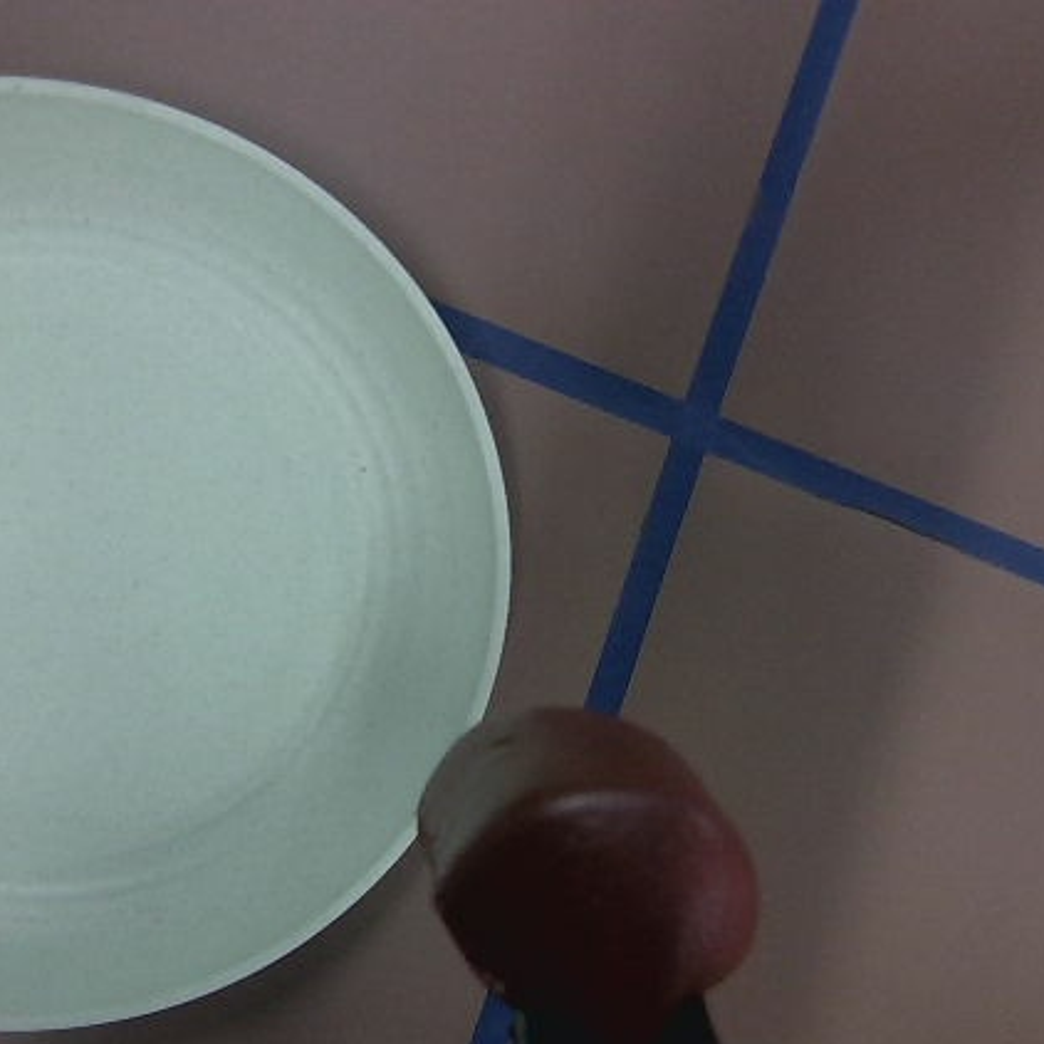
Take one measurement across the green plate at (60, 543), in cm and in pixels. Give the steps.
True size ≈ 19.8 cm
Edges: (112, 92), (112, 1020)
Apparent size = 1020 - 92 = 928 px
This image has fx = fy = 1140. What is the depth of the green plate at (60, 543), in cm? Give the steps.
Distance = focal length × true size / apparent size = 1140 × 19.8 / 928 = 24.3 cm
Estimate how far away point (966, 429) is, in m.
0.32
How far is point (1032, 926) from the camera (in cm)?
33.3
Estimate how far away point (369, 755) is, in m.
0.27
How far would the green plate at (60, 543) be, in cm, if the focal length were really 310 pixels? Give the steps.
Distance = focal length × true size / apparent size = 310 × 19.8 / 928 = 6.6 cm
